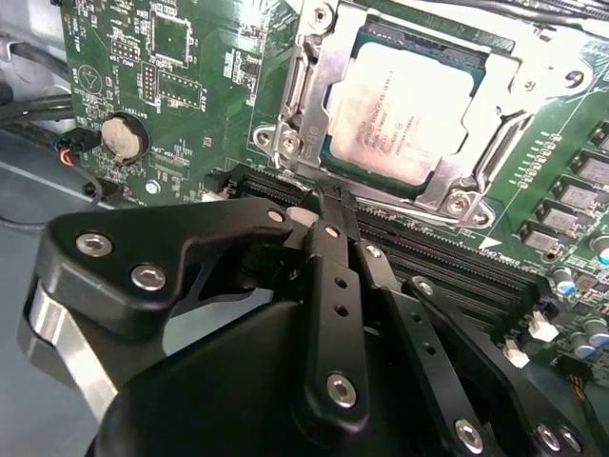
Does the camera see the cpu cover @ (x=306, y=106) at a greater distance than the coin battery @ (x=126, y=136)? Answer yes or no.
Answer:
No
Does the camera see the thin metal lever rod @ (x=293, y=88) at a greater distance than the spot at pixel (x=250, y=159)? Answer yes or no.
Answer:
No
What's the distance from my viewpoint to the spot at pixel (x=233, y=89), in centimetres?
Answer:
Approximately 15 cm
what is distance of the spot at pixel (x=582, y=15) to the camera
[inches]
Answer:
Approximately 4 in
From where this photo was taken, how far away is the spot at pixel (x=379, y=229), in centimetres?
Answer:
Approximately 16 cm
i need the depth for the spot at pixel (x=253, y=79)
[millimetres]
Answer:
Approximately 146 mm
